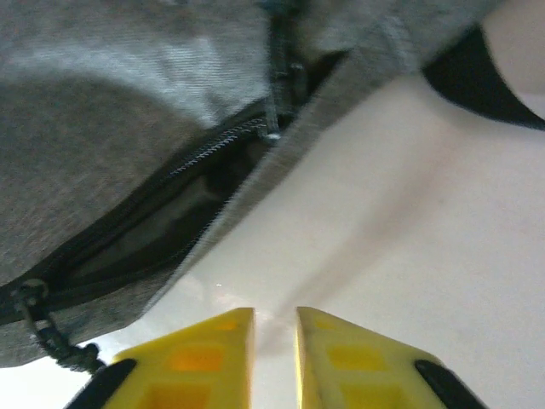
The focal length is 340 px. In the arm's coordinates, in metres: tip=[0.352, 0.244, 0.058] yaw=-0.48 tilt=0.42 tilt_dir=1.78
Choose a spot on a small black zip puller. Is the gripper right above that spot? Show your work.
Small black zip puller: pixel (286, 68)
Going straight down, the gripper lands at: (304, 273)
Gap right in the image ≈ -0.006 m
Gap up in the image ≈ 0.077 m
Image right, in the arm's axes = (cos(yaw), sin(yaw)) = (cos(-0.48), sin(-0.48)) = (0.887, -0.462)
Image up, in the arm's axes = (-sin(yaw), cos(yaw)) = (0.462, 0.887)
Move = gap right × image right + gap up × image up = -0.006 × (0.887, -0.462) + 0.077 × (0.462, 0.887) = (0.030, 0.071) m
Goal = tip + move = (0.352, 0.244) + (0.030, 0.071) = (0.382, 0.315) m
Distance to move = √(0.030² + 0.071²) = 0.077 m
Lined up (within 0.02 m)? 0.077 ≥ 0.02, so no
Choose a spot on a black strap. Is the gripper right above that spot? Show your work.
Black strap: pixel (464, 76)
Going straight down, the gripper lands at: (304, 273)
Gap right in the image ≈ 0.052 m
Gap up in the image ≈ 0.072 m
Image right, in the arm's axes = (cos(yaw), sin(yaw)) = (cos(-0.48), sin(-0.48)) = (0.887, -0.462)
Image up, in the arm's axes = (-sin(yaw), cos(yaw)) = (0.462, 0.887)
Move = gap right × image right + gap up × image up = 0.052 × (0.887, -0.462) + 0.072 × (0.462, 0.887) = (0.079, 0.040) m
Goal = tip + move = (0.352, 0.244) + (0.079, 0.040) = (0.431, 0.284) m
Distance to move = √(0.079² + 0.040²) = 0.089 m
Lined up (within 0.02 m)? 0.089 ≥ 0.02, so no
